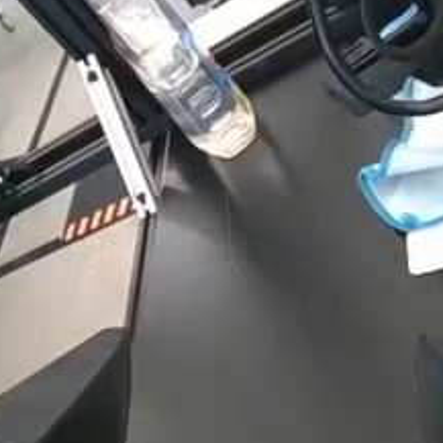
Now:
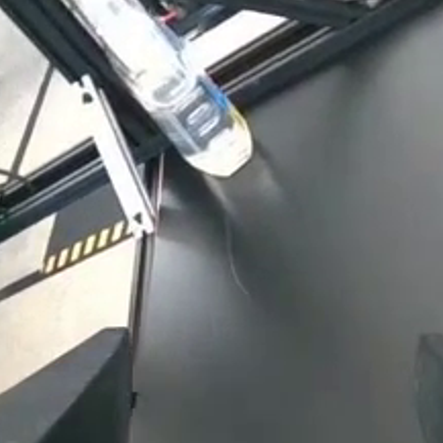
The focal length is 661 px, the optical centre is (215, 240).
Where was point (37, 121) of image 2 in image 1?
[59, 89]
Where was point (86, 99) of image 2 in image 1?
[92, 77]
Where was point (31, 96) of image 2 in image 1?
[54, 64]
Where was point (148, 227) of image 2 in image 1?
[150, 207]
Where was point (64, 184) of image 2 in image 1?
[74, 159]
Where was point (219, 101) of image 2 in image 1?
[221, 83]
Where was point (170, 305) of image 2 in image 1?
[169, 287]
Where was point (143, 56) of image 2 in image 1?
[146, 37]
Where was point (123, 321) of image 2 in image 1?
[123, 310]
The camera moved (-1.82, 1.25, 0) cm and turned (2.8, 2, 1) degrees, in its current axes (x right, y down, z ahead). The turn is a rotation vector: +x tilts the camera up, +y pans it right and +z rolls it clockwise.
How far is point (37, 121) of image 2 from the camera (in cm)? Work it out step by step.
Match in image 1: (59, 89)
Lens distortion: small
Corrected for the turn = (59, 89) rotated by (-2.8, -2, -1) degrees = (34, 124)
Shift in x = 34 - 37 = -3 px, too small to triangulate
Depth by eye ~ 328.7 cm
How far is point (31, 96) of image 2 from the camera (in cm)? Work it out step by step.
Match in image 1: (54, 64)
Lens distortion: small
Corrected for the turn = (54, 64) rotated by (-2.8, -2, -1) degrees = (29, 100)
Shift in y = 100 - 96 = 4 px, too small to triangulate
Depth by eye ~ 359.2 cm
